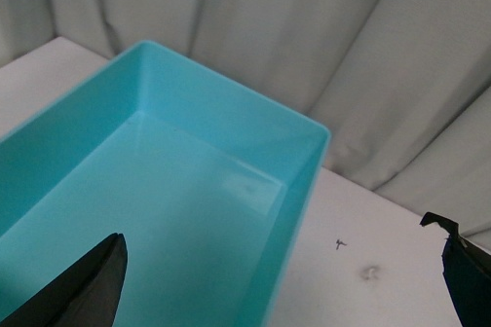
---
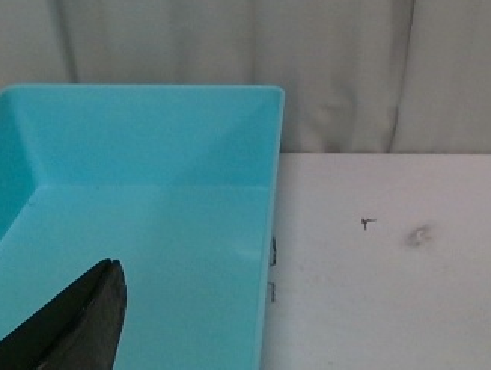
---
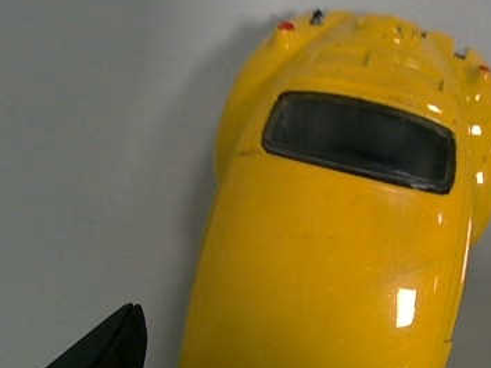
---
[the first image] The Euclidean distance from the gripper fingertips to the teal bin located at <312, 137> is 33.4 centimetres.
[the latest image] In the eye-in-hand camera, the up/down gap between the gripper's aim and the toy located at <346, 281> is 2.3 centimetres up.
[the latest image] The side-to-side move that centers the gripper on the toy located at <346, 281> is 0.4 centimetres to the left.
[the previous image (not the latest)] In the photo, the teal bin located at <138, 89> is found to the left of the gripper.
